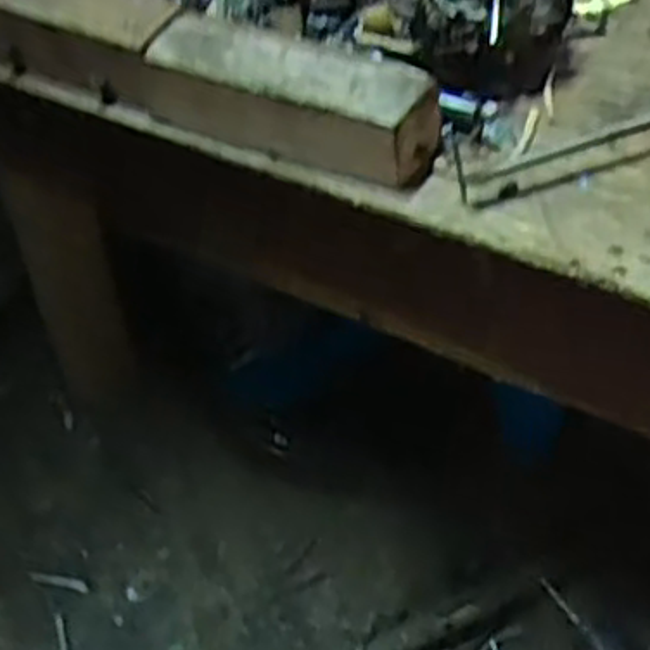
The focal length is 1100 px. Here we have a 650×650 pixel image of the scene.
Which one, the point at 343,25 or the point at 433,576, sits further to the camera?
the point at 433,576

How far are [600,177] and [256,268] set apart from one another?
182 millimetres

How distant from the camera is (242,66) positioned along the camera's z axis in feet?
1.524

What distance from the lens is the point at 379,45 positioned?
1.687 ft

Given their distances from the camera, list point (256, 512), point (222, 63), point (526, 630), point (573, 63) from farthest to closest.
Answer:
point (256, 512) > point (526, 630) > point (573, 63) > point (222, 63)

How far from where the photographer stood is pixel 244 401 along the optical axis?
0.753 m

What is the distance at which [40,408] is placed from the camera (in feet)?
2.651

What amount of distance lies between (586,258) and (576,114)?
9.3 cm

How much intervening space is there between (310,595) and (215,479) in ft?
0.351

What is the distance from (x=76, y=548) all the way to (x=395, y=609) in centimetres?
21.3

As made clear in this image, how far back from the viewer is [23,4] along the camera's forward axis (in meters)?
0.496

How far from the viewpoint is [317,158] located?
0.467 meters

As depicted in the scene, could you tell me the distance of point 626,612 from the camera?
68.2 centimetres

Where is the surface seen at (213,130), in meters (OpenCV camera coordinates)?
(-0.048, -0.085, 0.483)

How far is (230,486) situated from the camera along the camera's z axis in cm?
75.2

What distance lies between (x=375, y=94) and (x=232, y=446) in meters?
0.368

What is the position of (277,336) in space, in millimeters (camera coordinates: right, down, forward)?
(-32, 7, 751)

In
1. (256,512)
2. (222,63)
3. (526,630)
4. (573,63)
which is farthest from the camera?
(256,512)

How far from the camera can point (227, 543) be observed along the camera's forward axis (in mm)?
724

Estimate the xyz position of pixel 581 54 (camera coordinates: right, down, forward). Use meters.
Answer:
(0.122, -0.129, 0.515)

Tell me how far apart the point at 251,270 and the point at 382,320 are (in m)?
0.076

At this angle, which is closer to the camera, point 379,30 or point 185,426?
point 379,30
